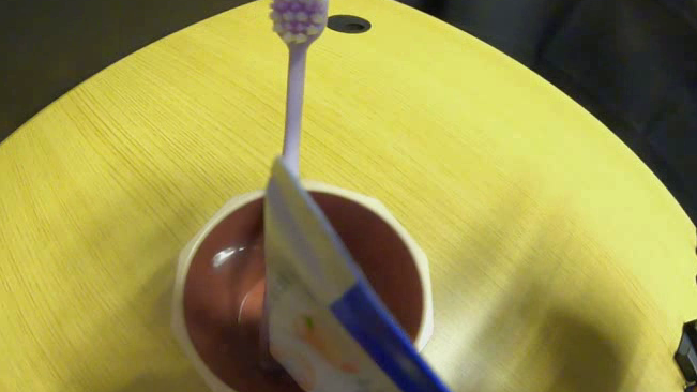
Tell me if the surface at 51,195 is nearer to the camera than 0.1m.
no
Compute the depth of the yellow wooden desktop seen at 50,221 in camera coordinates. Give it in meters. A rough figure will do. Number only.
0.19
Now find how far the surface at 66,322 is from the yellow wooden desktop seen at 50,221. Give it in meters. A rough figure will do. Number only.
0.09
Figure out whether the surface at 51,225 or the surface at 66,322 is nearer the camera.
surface at 66,322
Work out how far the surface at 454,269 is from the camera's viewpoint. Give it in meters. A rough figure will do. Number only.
0.23
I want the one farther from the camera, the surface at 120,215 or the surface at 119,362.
surface at 120,215
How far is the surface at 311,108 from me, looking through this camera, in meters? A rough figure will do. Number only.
0.30
